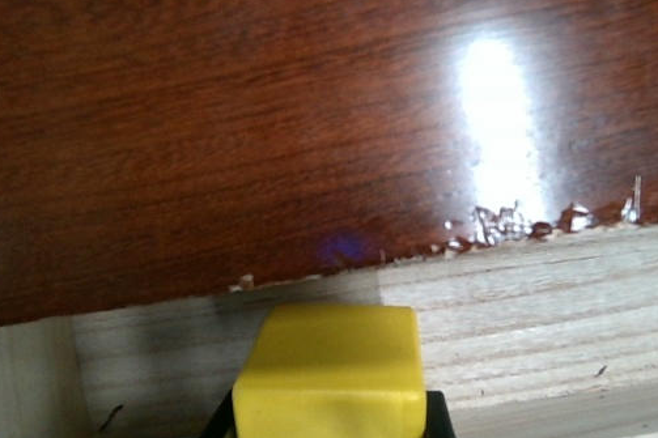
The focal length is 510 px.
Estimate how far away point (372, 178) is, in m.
0.112
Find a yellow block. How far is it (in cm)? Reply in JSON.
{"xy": [330, 402], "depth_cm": 13.0}
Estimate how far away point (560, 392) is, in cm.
20.9
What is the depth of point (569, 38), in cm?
11.1
